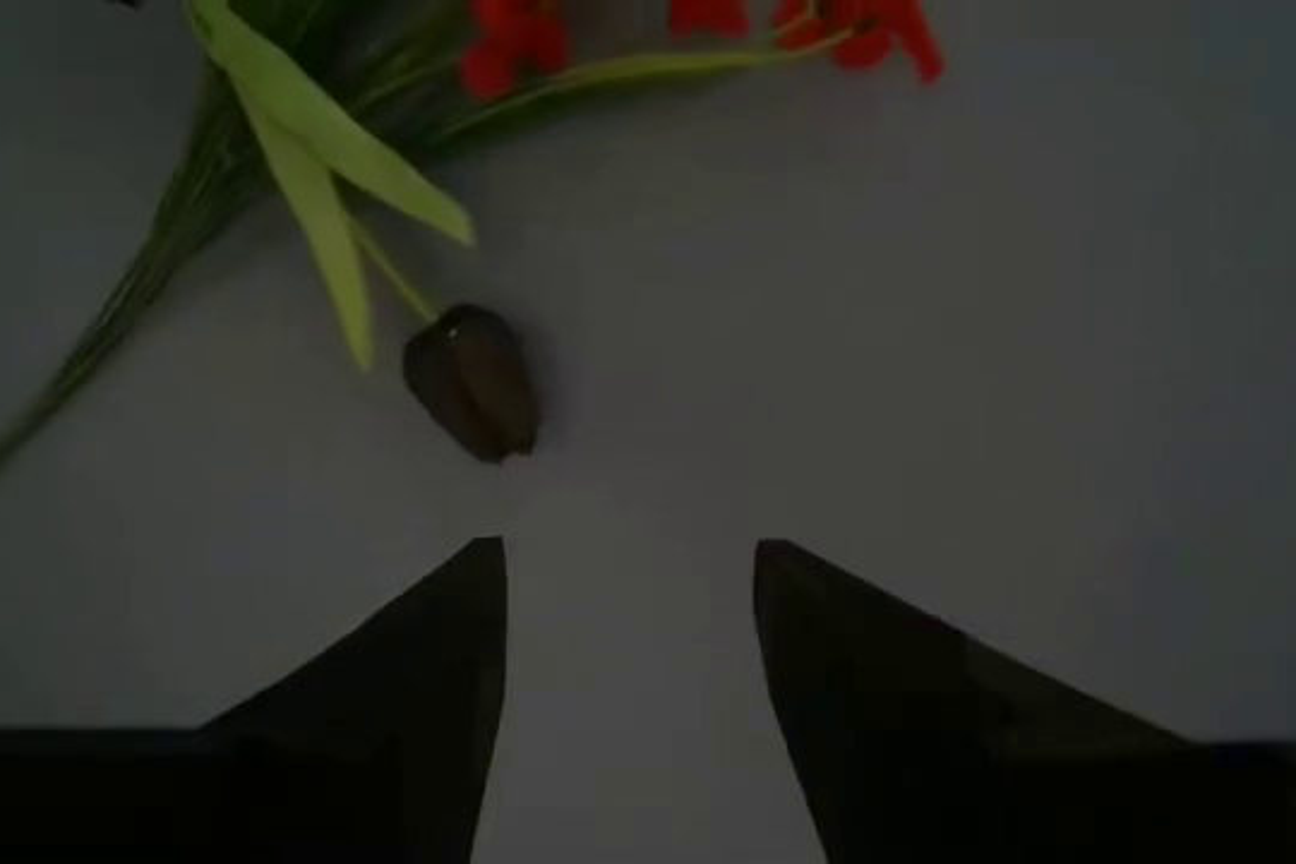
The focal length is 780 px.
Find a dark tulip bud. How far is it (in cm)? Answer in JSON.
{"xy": [474, 380], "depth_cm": 21.7}
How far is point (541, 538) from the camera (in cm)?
24.9
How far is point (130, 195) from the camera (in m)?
0.265
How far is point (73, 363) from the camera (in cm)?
27.8
